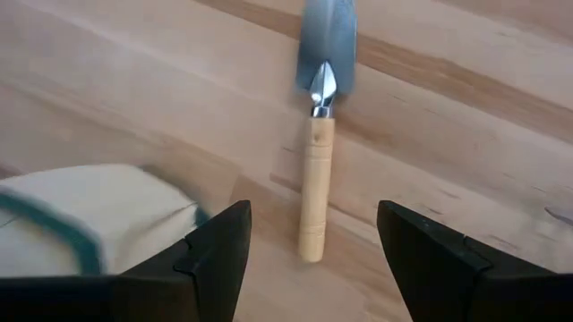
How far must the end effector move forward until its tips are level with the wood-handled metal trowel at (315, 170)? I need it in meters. Roughly 0.069 meters
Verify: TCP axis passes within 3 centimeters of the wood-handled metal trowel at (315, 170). Yes
